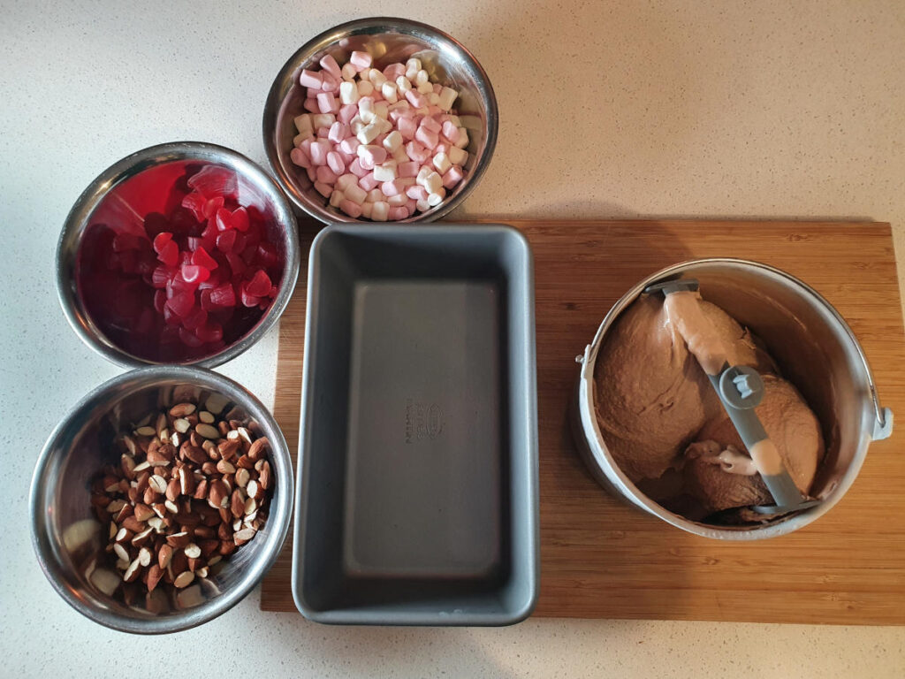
How far is the stainless steel bowl at x=799, y=362 located from the bowl of mini marshmallows at x=379, y=122 (centimeters)?
roughly 29.6 centimetres
Is the camera more than 26 centimetres away from the bowl of mini marshmallows at x=379, y=122?
yes
Find the distance between the bowl of chopped red candy at x=177, y=256 and the camera. I need it in centimeters.
roughly 45.5 centimetres
Could you estimate how far the bowl of chopped almonds at x=160, y=499 is from the camera (centimeters)?
roughly 42.3 centimetres
Measure the straight-line distance from the spot at x=269, y=200 to the grey metal loaf pan at x=417, y=428. I need it in centimeters.
roughly 17.1 centimetres
Camera-to-stainless steel bowl at x=799, y=362 range (centimeters)?
roughly 41.5 centimetres
What's the camera depth reading for the grey metal loaf pan at x=417, y=428 (centimeters)?
roughly 45.9 centimetres
How far do you reckon the spot at x=353, y=84 is from the bowl of chopped red candy at x=177, y=256 (centimeters)?
roughly 16.0 centimetres
